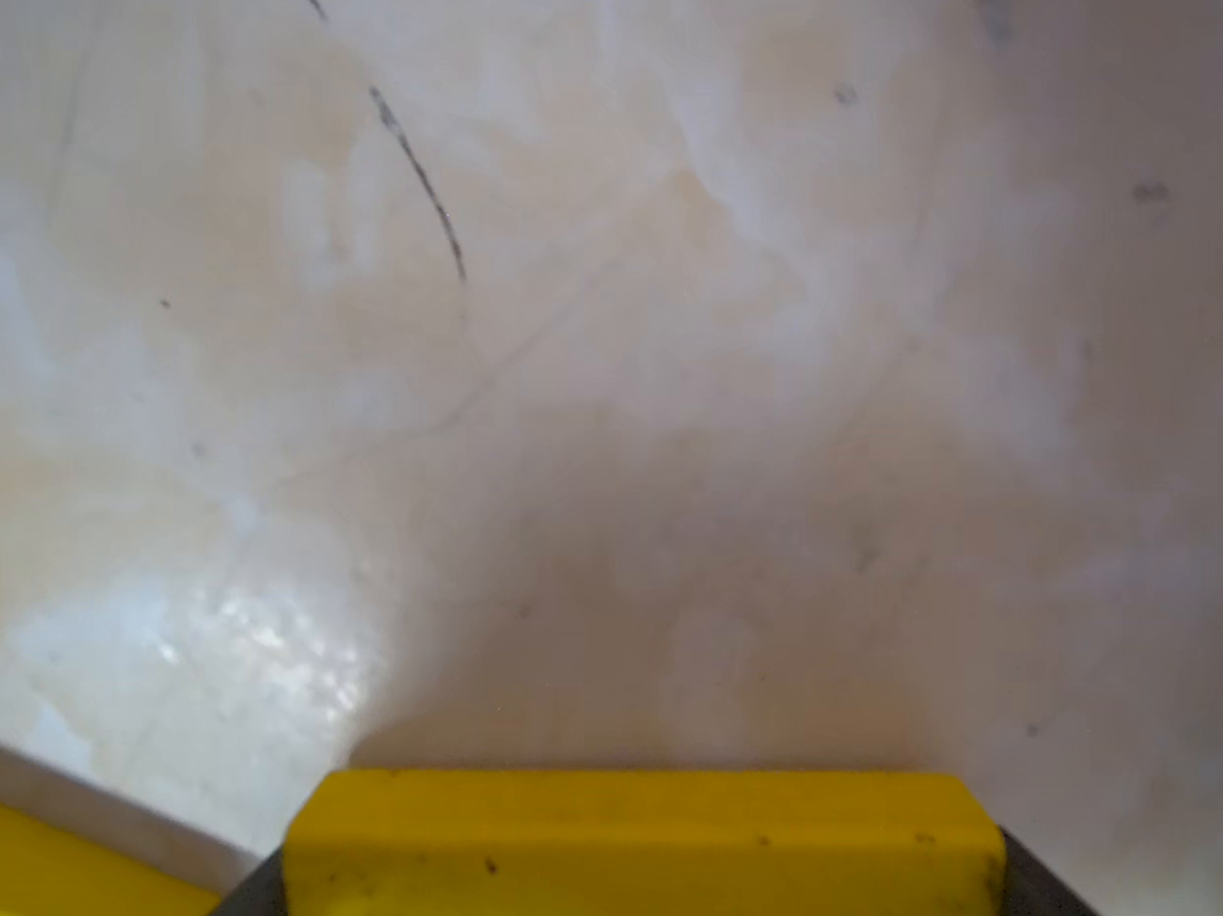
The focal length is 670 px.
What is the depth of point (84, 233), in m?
0.09
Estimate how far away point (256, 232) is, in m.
0.09
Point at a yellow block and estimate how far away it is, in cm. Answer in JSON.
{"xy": [507, 904], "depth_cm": 8.3}
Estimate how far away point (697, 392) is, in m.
0.09
